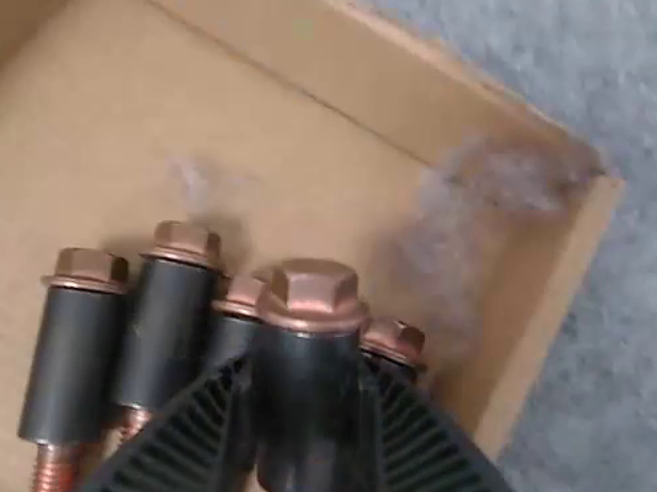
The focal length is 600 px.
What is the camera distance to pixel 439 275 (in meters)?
0.171

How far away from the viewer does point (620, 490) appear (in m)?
0.155

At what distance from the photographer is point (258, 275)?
167 millimetres

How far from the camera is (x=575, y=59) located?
19.0 cm

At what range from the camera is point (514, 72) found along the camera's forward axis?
186 millimetres

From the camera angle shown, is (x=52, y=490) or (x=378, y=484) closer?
(x=378, y=484)

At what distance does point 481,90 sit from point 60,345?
0.386 feet

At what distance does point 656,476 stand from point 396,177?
110mm

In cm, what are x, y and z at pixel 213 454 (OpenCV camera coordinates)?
(-1.9, 3.4, 9.8)

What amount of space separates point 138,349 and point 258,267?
0.129 feet

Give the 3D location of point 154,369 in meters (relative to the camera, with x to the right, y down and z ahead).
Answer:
(-0.042, 0.030, 0.145)

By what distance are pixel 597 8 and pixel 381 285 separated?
0.117 metres

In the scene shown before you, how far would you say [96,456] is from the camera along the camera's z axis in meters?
0.146

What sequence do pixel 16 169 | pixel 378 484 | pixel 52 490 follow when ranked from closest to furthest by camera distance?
pixel 378 484, pixel 52 490, pixel 16 169

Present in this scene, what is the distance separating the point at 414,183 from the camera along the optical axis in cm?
17.8

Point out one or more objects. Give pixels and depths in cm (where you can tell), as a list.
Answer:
- cardboard box (348, 48)
- sleeved bolt (313, 303): 11.5 cm

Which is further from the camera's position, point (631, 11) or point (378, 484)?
point (631, 11)

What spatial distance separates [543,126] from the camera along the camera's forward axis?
0.146 metres
